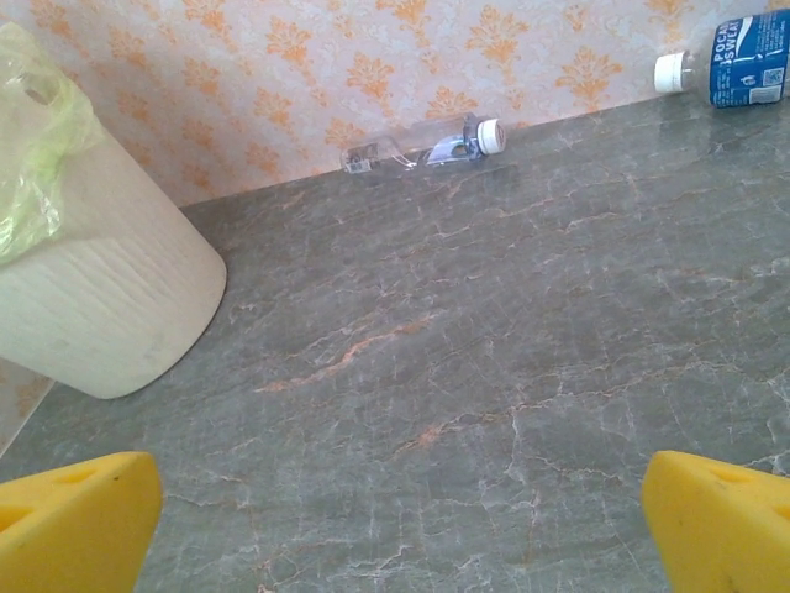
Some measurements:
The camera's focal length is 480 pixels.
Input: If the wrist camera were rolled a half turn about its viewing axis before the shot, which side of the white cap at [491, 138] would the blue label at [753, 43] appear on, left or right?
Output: left
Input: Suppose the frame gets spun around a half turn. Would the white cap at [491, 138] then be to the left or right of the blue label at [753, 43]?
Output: right
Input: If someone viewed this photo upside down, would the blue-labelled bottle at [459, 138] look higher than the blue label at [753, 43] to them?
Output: yes
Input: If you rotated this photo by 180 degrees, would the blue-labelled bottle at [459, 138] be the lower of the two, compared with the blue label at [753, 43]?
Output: no
